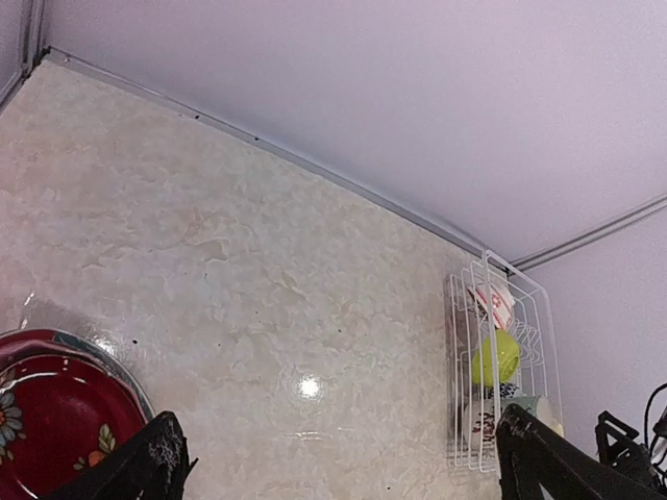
(1) How far away from the viewer does the point at (577, 230) sit?
[1] 1629mm
[2] 801mm
Solution: 2
(2) Check which of the point at (419, 59) and the point at (424, 146) is farther from the camera.
[1] the point at (419, 59)
[2] the point at (424, 146)
Solution: 2
(3) Camera-to-point at (466, 185) range?
[1] 677mm
[2] 1363mm
Solution: 1
(4) How much distance separates the camera from the point at (195, 326)?
[1] 388mm
[2] 711mm
[3] 211mm
Solution: 1
(5) Which one is deeper in the image, the point at (52, 390) or the point at (573, 54)?
[1] the point at (573, 54)
[2] the point at (52, 390)
Solution: 1
